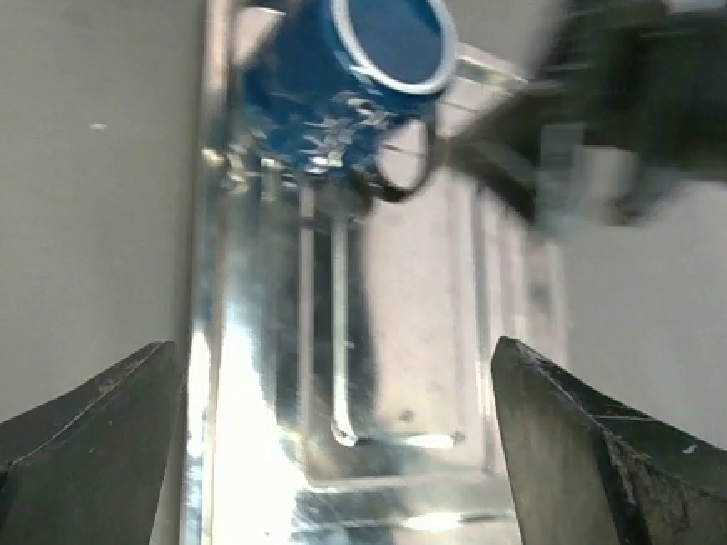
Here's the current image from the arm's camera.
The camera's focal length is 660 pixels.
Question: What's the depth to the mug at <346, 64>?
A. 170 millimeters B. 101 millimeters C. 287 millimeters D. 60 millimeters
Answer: C

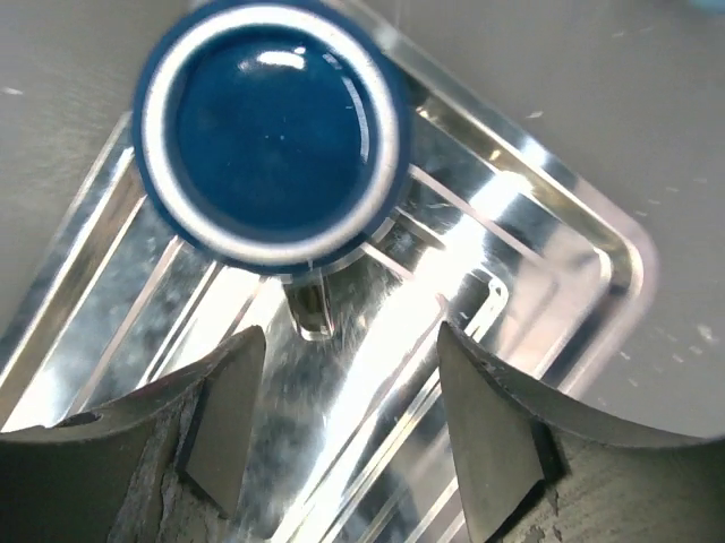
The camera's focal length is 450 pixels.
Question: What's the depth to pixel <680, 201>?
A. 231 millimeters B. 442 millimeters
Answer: A

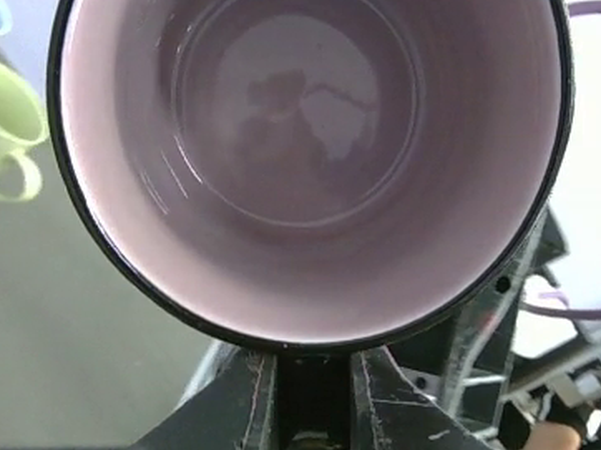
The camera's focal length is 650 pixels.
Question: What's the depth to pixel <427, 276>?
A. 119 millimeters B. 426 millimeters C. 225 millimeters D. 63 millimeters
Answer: A

